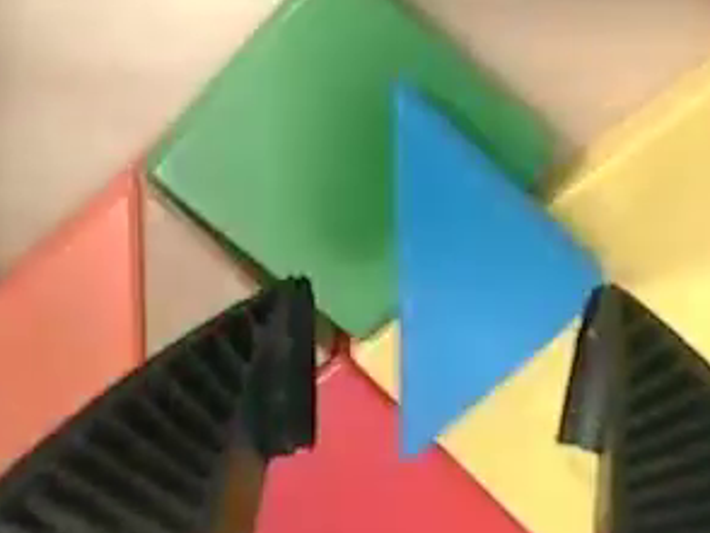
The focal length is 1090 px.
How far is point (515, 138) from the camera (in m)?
0.128
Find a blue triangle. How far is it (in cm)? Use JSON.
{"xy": [476, 254], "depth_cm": 12.7}
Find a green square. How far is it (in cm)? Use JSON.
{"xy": [295, 148], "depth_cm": 13.0}
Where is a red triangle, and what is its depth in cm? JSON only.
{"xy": [380, 529], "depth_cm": 15.1}
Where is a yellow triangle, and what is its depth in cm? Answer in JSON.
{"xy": [708, 172], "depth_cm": 13.1}
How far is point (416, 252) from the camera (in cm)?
12.7
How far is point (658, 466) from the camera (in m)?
0.098
